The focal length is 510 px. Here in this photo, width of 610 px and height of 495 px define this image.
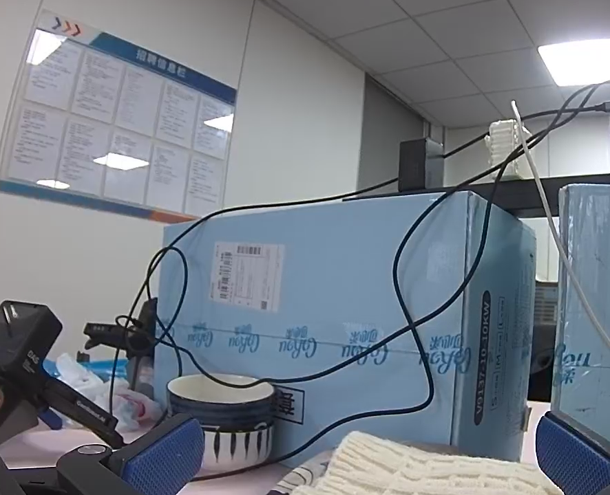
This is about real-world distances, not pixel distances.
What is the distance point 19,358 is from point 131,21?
7.109 ft

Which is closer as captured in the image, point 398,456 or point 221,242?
point 398,456

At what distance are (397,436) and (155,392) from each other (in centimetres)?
40.5

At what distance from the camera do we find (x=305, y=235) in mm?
535

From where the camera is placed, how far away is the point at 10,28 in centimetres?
171.2

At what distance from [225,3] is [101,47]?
840 millimetres

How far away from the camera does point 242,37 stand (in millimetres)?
2699

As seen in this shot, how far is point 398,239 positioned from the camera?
17.68 inches

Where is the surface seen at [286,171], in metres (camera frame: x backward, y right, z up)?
(-2.982, -0.115, 0.443)

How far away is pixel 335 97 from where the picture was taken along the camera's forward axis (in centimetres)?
334.0

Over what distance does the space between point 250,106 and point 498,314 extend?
2528mm

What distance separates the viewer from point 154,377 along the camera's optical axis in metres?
0.697

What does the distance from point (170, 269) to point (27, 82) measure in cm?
164.5

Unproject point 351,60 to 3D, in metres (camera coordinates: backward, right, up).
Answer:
(-3.456, 0.298, 1.328)

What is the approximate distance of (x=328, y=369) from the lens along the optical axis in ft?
1.577

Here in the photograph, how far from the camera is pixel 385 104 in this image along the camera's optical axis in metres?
3.812

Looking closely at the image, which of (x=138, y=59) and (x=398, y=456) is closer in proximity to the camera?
(x=398, y=456)

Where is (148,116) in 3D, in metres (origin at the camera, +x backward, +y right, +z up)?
(-2.269, -0.736, 0.613)

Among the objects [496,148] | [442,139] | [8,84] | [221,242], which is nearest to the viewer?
[496,148]

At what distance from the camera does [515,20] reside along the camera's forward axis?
103.74 inches

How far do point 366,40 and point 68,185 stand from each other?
2103 mm

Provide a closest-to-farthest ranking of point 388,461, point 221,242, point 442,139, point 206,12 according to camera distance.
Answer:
point 388,461 < point 221,242 < point 206,12 < point 442,139
